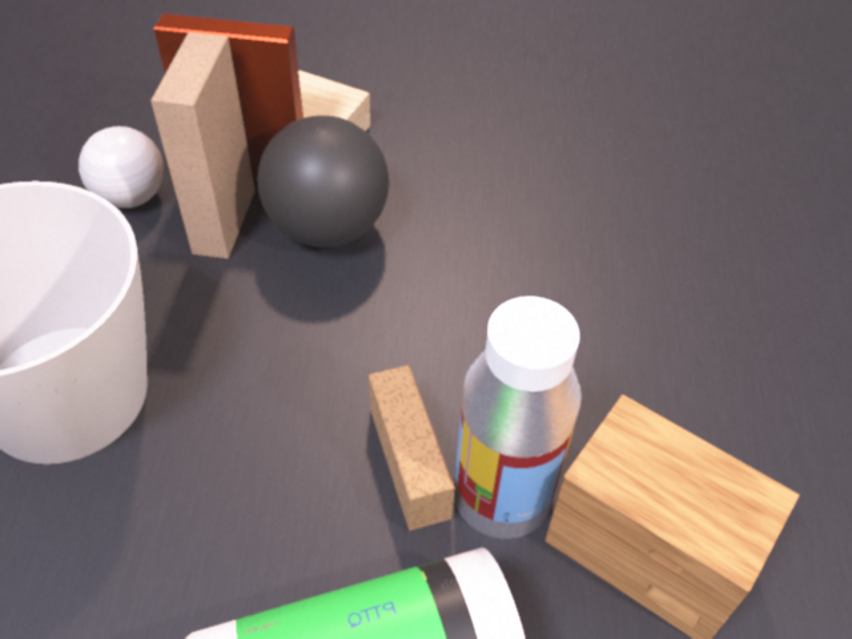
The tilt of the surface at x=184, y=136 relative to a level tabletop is 90°.
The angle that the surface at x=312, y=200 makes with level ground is 63°.
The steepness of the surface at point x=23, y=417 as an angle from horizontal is 80°.
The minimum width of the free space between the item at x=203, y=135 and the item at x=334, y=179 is 0.013 metres.
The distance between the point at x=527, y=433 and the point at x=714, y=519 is 0.075 metres.
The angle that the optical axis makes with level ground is 51°.
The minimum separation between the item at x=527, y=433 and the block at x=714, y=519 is 0.005 metres.
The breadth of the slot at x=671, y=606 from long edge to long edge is 0.012 metres.
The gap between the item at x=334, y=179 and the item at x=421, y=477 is 0.086 metres.
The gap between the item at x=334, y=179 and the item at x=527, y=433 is 0.125 metres.
